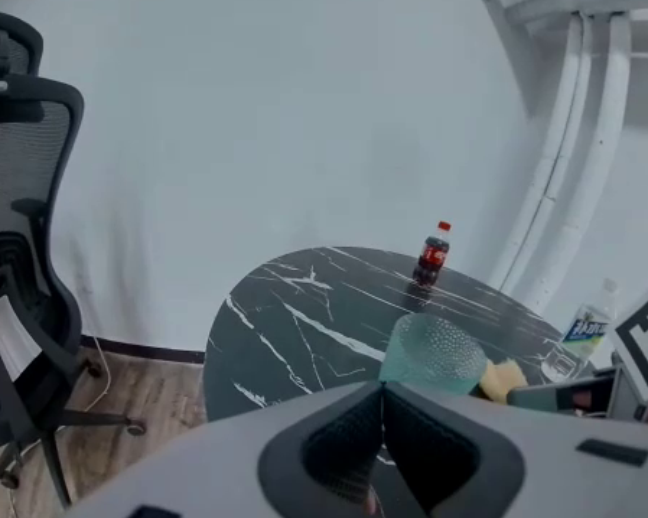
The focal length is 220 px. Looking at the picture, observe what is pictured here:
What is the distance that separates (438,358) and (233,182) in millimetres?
769

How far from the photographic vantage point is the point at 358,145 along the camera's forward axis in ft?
2.341

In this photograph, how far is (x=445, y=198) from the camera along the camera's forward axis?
0.818 meters

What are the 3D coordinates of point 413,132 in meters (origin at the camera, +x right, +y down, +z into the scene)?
(0.311, -0.483, 0.707)

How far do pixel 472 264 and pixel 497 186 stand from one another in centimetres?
42.1

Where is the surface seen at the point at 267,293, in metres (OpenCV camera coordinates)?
(-0.089, 0.053, 0.343)

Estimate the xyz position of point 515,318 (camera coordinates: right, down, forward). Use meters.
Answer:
(0.481, 0.148, 0.404)

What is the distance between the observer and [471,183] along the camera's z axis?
2.635ft

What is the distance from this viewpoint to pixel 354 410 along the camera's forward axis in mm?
73

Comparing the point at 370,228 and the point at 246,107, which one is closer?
the point at 246,107

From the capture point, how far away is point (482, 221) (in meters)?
0.878

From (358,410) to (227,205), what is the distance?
2.570 feet

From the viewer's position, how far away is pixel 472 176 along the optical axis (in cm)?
79.2

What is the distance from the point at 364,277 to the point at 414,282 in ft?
0.455

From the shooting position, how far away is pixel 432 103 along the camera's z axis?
66.6 centimetres

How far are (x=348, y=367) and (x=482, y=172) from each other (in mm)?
1023

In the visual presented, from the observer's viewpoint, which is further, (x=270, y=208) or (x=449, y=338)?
(x=270, y=208)

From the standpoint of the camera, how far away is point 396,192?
0.790 m

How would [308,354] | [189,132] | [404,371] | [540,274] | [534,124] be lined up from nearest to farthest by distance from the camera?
[404,371] → [308,354] → [540,274] → [189,132] → [534,124]

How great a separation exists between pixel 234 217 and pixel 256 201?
94 mm

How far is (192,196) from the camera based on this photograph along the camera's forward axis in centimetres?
70.7

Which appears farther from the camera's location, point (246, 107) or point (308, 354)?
point (246, 107)

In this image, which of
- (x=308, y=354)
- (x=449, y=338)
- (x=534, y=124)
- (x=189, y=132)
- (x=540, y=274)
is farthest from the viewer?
(x=534, y=124)
